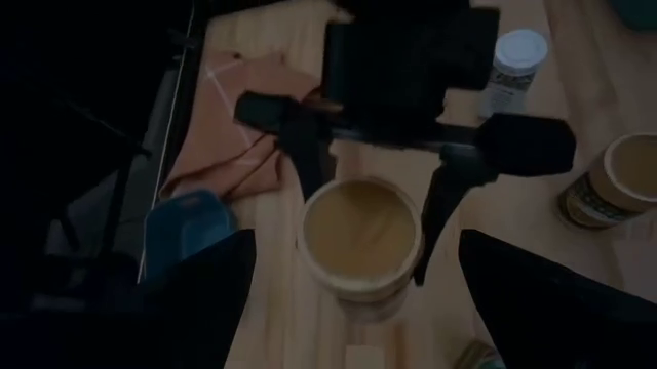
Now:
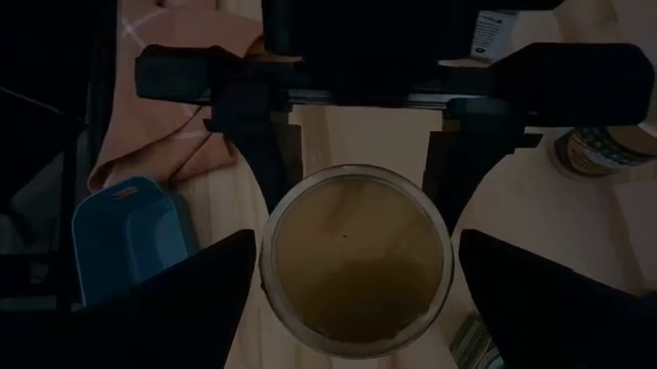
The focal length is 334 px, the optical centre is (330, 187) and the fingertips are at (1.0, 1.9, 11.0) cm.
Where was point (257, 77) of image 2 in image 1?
[311, 117]
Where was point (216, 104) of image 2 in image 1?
[281, 133]
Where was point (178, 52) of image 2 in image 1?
[267, 97]
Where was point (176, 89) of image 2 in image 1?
[261, 120]
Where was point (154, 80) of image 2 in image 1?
[249, 113]
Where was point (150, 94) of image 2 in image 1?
[244, 122]
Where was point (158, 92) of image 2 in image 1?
[249, 121]
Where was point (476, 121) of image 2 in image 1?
[458, 160]
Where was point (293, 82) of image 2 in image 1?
[335, 122]
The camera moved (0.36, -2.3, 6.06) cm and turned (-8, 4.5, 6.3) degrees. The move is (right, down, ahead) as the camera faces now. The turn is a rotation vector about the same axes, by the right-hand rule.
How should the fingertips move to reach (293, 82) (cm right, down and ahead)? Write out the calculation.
Same point in image 1: (335, 122)
Lens distortion: small
Without the rotation = (335, 122) rotated by (8, -4.5, -6.3) degrees = (298, 73)
Parallax in y = 73 - 82 = -9 px, too small to triangulate
Estimated depth ≈ 13.8 cm
Right of the camera = (x - centre x) * depth / focal length = (293 - 330) * 13.8 / 334 = -1.5 cm
Down from the camera = (y - centre y) * depth / focal length = (82 - 187) * 13.8 / 334 = -4.3 cm
Offset = (right, down, depth) - fingertips = (-1.5, -4.3, 13.8) - (1.0, 1.9, 11.0) = (-2.5, -6.2, 2.8) cm
Between the fingers? no
